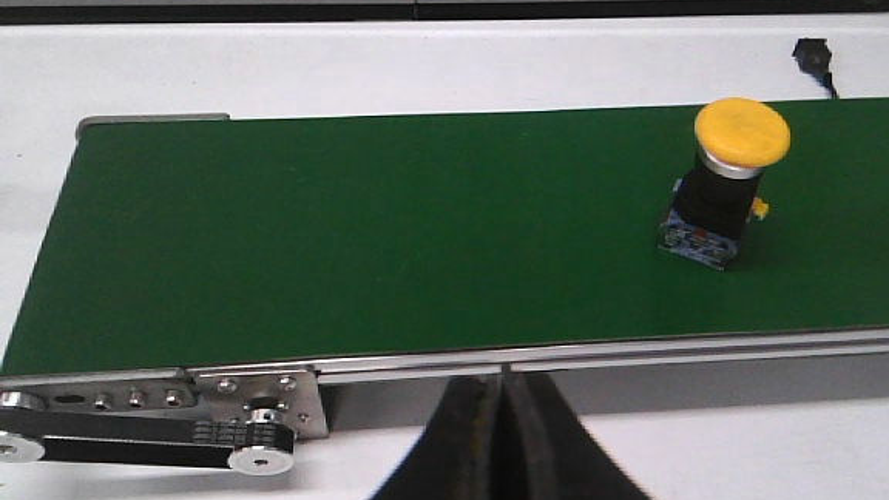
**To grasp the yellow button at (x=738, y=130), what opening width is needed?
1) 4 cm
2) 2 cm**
1) 4 cm

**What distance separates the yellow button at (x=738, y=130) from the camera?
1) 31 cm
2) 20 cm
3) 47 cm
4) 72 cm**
1) 31 cm

